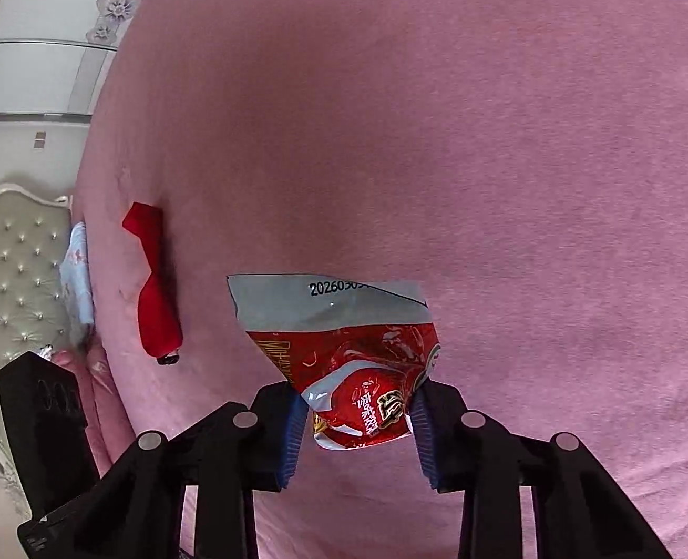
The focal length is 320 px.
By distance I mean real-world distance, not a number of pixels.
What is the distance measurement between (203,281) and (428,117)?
0.258 m

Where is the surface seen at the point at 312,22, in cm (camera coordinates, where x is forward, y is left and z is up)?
(18.5, 2.6, 19.2)

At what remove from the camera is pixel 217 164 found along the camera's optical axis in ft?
0.892

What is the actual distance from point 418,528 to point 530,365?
0.490ft

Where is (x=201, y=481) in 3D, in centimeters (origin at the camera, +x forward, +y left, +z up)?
(5.3, 3.0, -4.2)

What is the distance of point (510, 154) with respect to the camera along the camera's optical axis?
4.79 inches

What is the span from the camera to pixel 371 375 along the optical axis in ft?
0.298

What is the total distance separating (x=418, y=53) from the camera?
0.141 metres

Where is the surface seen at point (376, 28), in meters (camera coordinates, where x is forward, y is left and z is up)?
(0.154, -0.018, 0.154)

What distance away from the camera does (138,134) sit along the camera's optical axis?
0.454 metres

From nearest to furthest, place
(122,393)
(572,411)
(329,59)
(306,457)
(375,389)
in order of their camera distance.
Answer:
(375,389)
(572,411)
(329,59)
(306,457)
(122,393)

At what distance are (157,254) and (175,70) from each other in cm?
27.2

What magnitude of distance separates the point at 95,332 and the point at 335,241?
50.39 inches

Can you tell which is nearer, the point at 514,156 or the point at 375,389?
the point at 375,389

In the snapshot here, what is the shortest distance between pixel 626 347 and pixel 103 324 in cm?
118.0

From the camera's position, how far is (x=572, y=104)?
3.87 inches

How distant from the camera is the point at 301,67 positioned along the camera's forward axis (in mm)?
195

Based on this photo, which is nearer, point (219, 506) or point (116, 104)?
point (219, 506)

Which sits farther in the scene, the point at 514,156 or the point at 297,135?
the point at 297,135

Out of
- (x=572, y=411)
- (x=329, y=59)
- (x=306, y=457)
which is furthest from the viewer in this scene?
(x=306, y=457)

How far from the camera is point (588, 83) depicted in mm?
91

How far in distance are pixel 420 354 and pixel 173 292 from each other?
1.176 feet

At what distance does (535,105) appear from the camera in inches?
4.31
